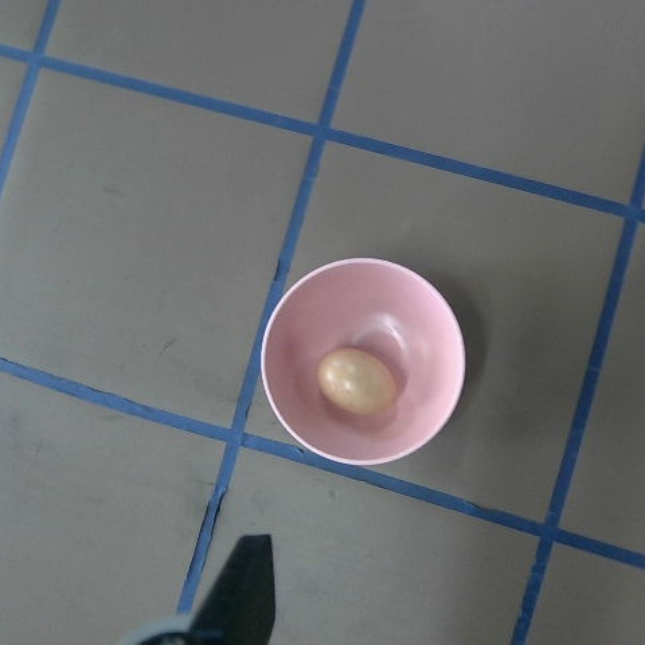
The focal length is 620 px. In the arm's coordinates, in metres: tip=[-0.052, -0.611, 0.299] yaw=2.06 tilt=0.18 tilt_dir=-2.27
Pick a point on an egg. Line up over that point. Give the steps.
Egg: pixel (355, 379)
Going straight down, the gripper lands at: (455, 426)
Gap right in the picture ≈ -0.068 m
Gap up in the picture ≈ 0.035 m
Picture right, in the arm's axes = (cos(yaw), sin(yaw)) = (cos(2.06), sin(2.06)) = (-0.470, 0.883)
Picture up, in the arm's axes = (-sin(yaw), cos(yaw)) = (-0.883, -0.470)
Move = gap right · picture right + gap up · picture up = -0.068 · (-0.470, 0.883) + 0.035 · (-0.883, -0.470) = (0.001, -0.076) m
Goal = tip + move = (-0.052, -0.611) + (0.001, -0.076) = (-0.051, -0.687) m
Length of the move = √(0.001² + (-0.076)²) = 0.076 m
Lined up before moving (within 0.02 m)? 0.076 ≥ 0.02, so no
